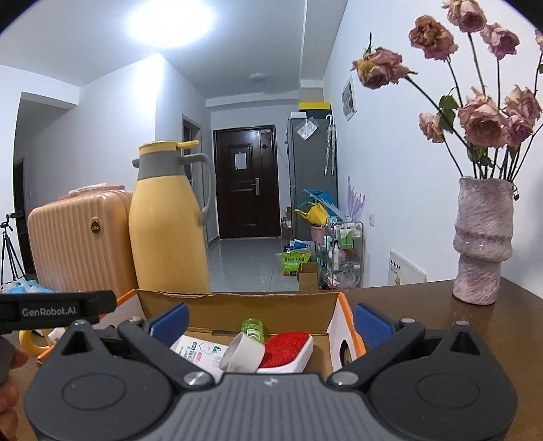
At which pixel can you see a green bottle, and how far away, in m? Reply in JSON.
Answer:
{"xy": [253, 328], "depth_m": 0.322}

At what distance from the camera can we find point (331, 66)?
2337mm

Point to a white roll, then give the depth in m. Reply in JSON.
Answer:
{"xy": [243, 353], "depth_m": 0.206}

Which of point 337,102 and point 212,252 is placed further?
point 212,252

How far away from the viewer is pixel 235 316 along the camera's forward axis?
357mm

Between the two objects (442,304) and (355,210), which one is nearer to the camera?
(442,304)

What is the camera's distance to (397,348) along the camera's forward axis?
0.068m

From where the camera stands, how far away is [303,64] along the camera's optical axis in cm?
258.6

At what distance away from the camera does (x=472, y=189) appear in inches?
13.18

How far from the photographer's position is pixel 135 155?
93.56 inches

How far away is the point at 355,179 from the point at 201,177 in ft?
8.979

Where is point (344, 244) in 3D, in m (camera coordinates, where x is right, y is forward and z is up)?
(0.539, 1.832, 0.005)

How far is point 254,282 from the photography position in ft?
9.073

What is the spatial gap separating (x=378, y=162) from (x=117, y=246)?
1.528m

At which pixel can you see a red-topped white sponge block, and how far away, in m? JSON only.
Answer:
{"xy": [287, 348], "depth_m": 0.249}

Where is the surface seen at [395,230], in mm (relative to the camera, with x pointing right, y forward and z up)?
(683, 1291, 79)

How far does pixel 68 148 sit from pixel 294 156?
3017 mm

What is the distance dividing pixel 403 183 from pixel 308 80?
2.849 m

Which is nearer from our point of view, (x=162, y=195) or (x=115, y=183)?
(x=162, y=195)

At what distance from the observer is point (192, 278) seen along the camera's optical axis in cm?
41.7
